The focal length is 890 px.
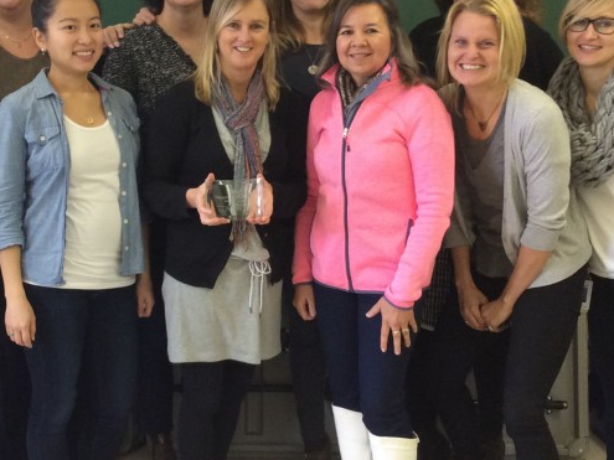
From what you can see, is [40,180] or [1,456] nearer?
[40,180]

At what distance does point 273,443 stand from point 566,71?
163 centimetres

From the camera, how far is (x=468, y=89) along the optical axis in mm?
2323

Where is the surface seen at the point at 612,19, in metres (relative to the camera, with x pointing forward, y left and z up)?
(2.26, -0.75, 0.52)

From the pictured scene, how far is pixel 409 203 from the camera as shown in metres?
2.27

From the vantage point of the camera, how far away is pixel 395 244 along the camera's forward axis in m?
2.27

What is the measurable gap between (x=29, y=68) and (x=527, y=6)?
154cm

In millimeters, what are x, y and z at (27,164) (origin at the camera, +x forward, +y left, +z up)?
(2240, 719, 169)

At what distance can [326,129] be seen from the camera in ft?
7.60

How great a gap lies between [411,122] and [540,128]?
1.03 feet

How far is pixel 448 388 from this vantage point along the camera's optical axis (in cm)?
266

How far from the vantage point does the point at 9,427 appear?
2.80 m

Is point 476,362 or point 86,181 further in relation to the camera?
point 476,362

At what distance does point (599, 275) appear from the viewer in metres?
2.49

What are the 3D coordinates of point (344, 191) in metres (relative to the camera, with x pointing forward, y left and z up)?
(2.28, -0.09, 0.10)

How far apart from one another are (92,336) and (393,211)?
0.88m

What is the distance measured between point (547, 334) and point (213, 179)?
96 centimetres

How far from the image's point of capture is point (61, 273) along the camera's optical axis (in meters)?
2.25

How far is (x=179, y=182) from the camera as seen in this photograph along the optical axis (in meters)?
2.35

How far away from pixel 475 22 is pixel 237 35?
1.94ft

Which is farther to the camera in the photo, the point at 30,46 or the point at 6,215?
the point at 30,46
